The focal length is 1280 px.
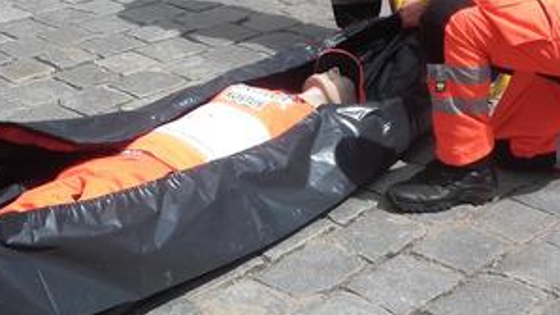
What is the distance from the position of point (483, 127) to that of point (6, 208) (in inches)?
58.4

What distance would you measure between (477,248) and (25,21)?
2.85 metres

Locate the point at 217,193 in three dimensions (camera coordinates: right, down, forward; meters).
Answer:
(-0.17, 0.10, 3.48)

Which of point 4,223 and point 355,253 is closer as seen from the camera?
point 4,223

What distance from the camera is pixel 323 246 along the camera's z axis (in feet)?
12.2

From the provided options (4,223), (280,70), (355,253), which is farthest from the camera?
(280,70)

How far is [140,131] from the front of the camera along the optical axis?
3.83 meters

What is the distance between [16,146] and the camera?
3.62 m

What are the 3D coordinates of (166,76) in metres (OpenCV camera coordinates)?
(-0.45, -0.33, 5.11)

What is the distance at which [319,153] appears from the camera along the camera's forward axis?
3878 mm

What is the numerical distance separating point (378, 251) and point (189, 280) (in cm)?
59

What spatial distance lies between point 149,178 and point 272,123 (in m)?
0.57

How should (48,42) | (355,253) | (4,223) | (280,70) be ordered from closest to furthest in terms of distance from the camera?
(4,223) → (355,253) → (280,70) → (48,42)

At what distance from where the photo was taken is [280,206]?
12.1 feet

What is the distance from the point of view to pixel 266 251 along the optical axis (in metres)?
3.68

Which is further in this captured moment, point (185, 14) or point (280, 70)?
point (185, 14)

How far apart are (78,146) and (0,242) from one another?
67 centimetres

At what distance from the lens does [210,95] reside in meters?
4.14

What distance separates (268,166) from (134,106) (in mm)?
1230

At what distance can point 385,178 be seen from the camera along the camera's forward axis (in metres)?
4.20

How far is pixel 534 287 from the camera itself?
3.51 m

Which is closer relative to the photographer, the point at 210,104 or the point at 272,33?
the point at 210,104

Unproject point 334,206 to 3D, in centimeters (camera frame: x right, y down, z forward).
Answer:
(17, 15, 393)
